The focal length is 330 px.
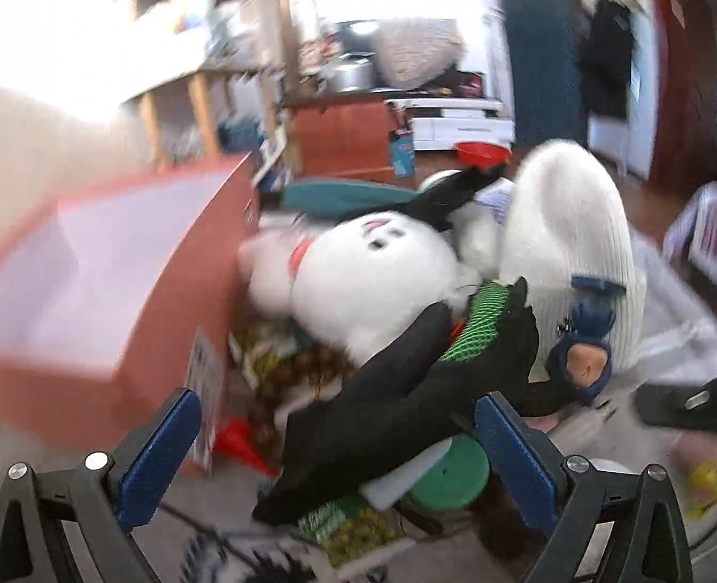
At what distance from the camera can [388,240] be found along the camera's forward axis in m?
0.228

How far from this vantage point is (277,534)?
0.162 m

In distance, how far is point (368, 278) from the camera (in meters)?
0.219

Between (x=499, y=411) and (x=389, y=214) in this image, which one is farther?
(x=389, y=214)

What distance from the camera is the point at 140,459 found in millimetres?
60

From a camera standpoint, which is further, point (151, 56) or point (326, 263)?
point (151, 56)

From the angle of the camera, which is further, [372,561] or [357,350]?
[357,350]

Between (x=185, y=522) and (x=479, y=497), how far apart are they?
19.5cm

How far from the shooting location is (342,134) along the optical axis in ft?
4.202

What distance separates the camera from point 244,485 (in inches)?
7.40

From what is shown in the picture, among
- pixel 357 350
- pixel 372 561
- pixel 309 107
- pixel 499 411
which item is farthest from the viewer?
pixel 309 107

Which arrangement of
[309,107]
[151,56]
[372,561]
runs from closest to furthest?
[372,561]
[151,56]
[309,107]

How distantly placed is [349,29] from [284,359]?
2076 millimetres

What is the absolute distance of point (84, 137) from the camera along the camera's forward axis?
392mm

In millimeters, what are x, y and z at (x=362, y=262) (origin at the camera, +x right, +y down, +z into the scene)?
(3, -20, 223)

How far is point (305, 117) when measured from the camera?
4.003ft

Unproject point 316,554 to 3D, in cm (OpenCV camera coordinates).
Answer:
(-2.2, 15.8, 15.2)

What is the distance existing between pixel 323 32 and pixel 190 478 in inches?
88.35

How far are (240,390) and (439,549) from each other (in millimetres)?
190

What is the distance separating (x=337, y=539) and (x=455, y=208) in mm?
251

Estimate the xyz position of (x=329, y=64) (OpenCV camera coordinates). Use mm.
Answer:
(-98, -911, 1101)

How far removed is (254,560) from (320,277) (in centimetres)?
19.5

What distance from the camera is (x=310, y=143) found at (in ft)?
4.228
